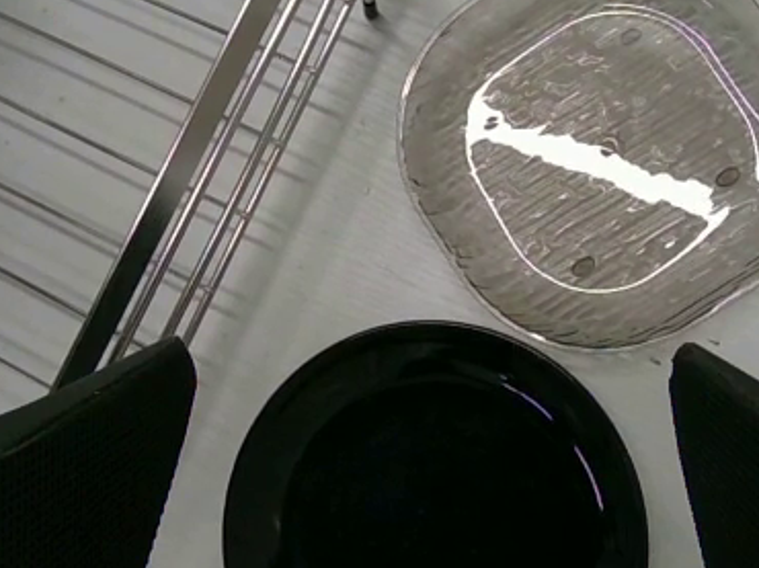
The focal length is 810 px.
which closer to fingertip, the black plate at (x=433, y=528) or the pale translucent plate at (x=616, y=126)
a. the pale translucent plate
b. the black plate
b. the black plate

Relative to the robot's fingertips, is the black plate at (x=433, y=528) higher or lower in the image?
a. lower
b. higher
a. lower

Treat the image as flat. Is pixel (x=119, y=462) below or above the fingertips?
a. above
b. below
b. below

